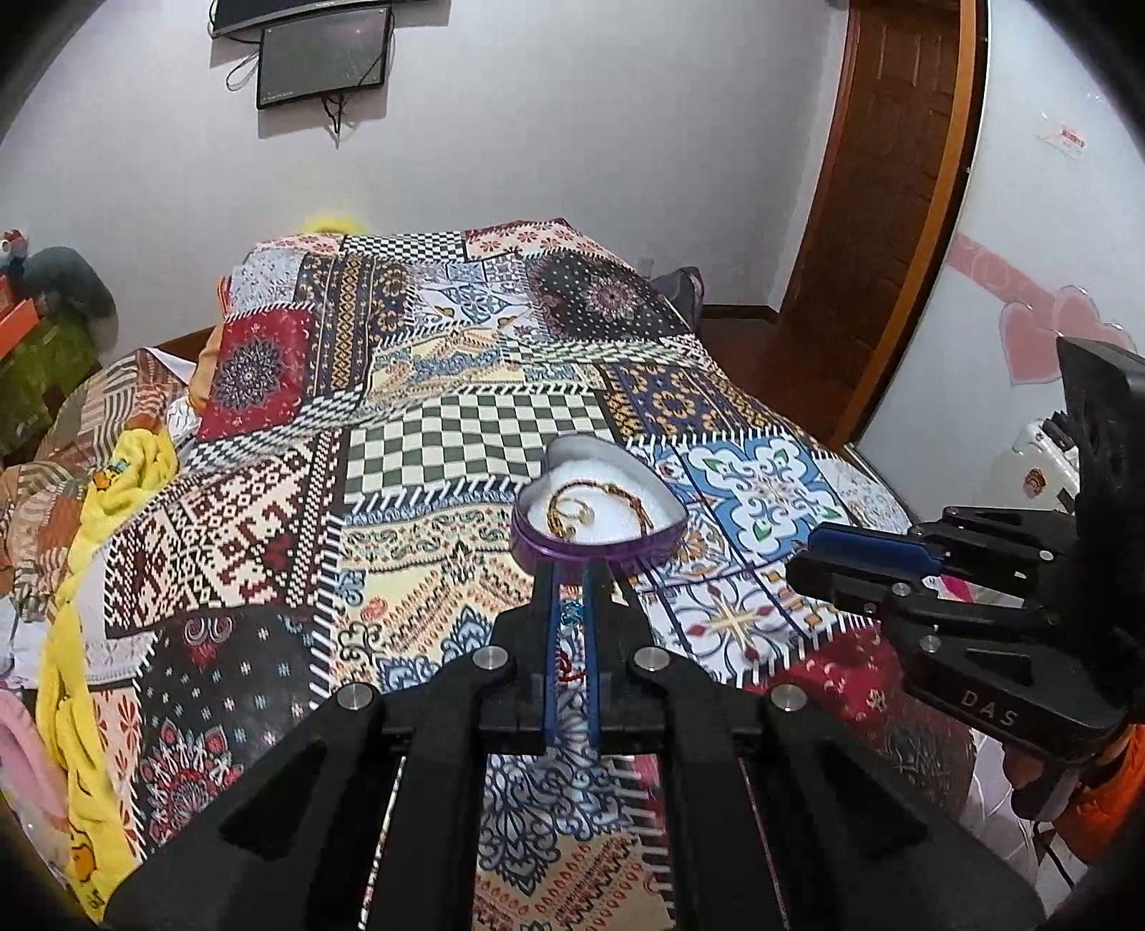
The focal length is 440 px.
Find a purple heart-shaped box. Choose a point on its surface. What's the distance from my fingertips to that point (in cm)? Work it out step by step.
Where the fingertips would meet: at (573, 576), depth ≈ 13.1 cm
Purple heart-shaped box: at (626, 557), depth ≈ 23.5 cm
Forward = object depth − fingertip depth = 23.5 − 13.1 = 10.4 cm
Right of the fingertips ≈ 2.9 cm
Down from the fingertips ≈ 1.7 cm
Total distance = √(forward² + right² + down²) = √(10.4² + 2.9² + 1.7²) = 10.9 cm
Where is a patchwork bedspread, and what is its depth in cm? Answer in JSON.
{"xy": [328, 538], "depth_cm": 24.3}
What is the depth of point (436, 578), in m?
0.235
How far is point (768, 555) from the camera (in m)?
0.269
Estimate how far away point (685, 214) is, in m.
1.583
